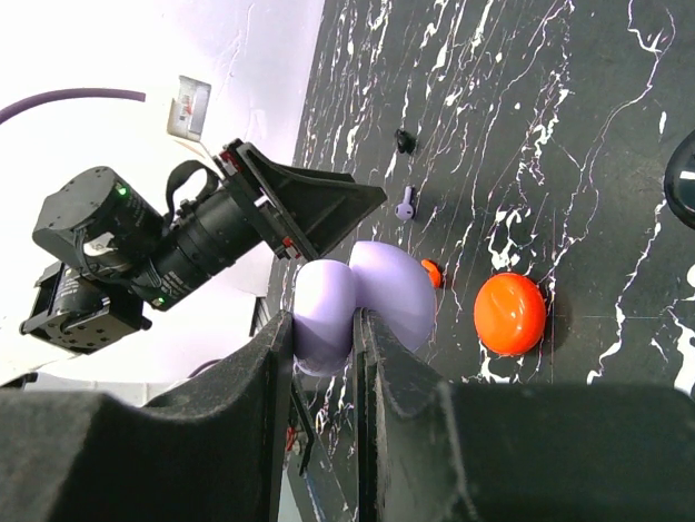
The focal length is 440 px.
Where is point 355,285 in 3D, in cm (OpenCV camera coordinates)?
(0.3, 0.8, 15.0)

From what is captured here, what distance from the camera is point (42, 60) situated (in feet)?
2.108

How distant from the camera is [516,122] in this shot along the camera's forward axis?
292 mm

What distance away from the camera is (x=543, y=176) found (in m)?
0.267

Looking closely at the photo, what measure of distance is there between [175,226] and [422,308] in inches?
9.48

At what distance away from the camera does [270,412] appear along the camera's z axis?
9.1cm

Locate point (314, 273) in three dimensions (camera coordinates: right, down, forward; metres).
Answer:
(-0.011, 0.004, 0.139)

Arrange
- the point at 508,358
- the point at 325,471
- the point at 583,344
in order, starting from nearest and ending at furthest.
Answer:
the point at 583,344 < the point at 508,358 < the point at 325,471

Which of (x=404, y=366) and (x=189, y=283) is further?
(x=189, y=283)

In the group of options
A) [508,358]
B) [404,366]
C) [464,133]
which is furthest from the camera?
[464,133]

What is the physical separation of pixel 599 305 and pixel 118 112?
734 mm

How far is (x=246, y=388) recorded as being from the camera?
0.253 feet

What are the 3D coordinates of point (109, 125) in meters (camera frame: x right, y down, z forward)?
(-0.382, -0.218, 0.700)

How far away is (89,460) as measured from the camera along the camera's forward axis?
32 millimetres

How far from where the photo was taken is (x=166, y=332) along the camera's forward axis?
0.868 metres

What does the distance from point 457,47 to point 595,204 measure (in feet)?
0.661

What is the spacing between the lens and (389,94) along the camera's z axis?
467 millimetres

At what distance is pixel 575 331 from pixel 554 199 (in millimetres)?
77

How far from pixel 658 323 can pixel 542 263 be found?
0.244 ft

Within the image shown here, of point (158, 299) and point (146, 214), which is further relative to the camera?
point (158, 299)

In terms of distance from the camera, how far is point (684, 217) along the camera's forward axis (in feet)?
0.573

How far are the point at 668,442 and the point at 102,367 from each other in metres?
0.952

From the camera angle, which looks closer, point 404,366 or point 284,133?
point 404,366
